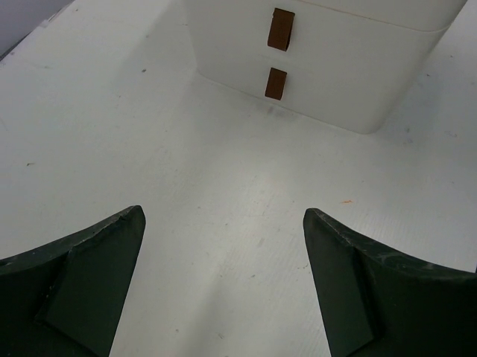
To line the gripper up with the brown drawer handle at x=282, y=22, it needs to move 51 mm right.
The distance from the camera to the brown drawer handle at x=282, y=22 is 279 mm.
